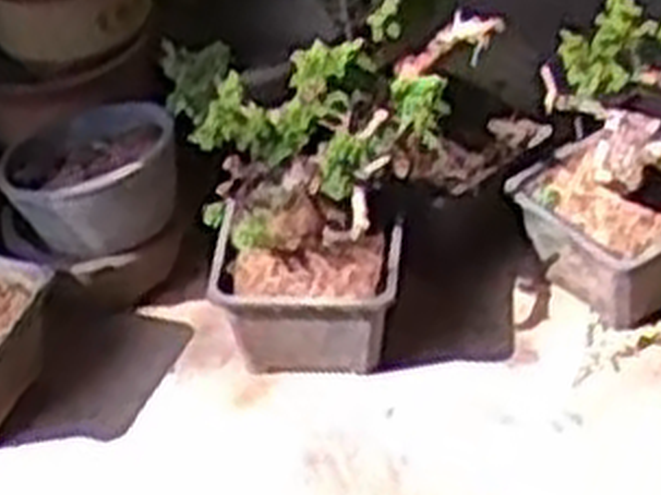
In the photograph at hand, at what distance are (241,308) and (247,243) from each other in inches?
2.33

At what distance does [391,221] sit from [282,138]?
4.84 inches

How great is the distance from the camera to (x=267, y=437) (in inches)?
52.46

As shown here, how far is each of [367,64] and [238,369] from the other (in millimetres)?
301

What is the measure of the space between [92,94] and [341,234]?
1.176ft

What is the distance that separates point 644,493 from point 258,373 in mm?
361

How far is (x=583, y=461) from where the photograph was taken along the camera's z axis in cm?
130.6

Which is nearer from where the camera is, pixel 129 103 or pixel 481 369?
pixel 481 369

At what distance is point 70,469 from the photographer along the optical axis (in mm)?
1317

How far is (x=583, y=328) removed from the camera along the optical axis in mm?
1400

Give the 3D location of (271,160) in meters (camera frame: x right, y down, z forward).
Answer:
(-0.052, -0.076, 1.332)

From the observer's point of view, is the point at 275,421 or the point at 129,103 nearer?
the point at 275,421

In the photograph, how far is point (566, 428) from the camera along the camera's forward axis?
135.3 cm

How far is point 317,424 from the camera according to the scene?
1.339 m

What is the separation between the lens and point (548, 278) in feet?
4.670

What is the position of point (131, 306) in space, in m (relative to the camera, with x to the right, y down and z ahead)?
(-0.191, 0.056, 1.452)

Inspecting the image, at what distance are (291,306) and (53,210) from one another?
0.249 meters

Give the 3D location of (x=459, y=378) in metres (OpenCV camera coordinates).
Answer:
(0.116, 0.118, 1.371)

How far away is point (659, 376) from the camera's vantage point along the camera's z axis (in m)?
1.385

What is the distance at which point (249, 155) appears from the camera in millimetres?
1336
